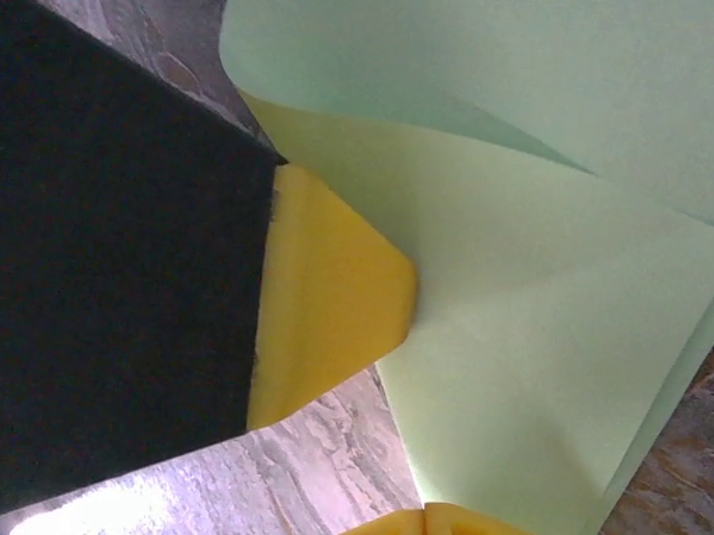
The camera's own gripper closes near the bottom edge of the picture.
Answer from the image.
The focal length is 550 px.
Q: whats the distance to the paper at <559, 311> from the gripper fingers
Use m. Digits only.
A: 0.044
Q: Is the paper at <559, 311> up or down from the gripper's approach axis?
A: up
